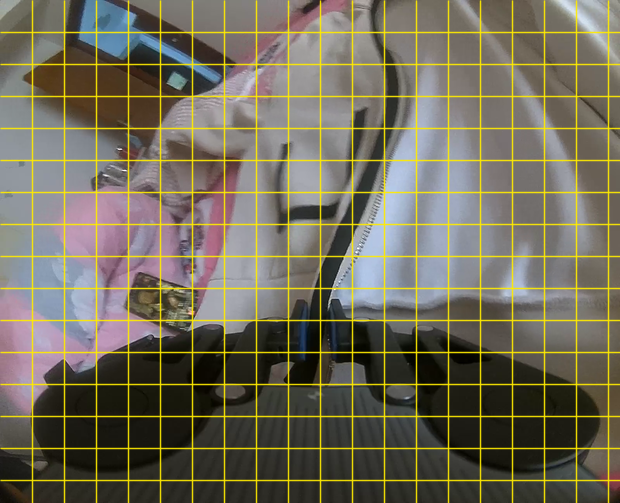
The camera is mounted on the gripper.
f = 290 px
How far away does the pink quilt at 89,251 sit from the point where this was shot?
Looks like 37.7 centimeters.
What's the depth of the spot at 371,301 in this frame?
The camera is 18.4 centimeters from the spot at 371,301.
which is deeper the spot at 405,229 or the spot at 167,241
I think the spot at 167,241.
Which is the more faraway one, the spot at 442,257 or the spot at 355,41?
The spot at 355,41 is further away.
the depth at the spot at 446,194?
It's 16.8 centimeters away.
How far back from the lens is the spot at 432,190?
I'd estimate 17.5 centimeters.
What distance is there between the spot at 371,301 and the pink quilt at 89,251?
Best guess: 45.3 centimeters.
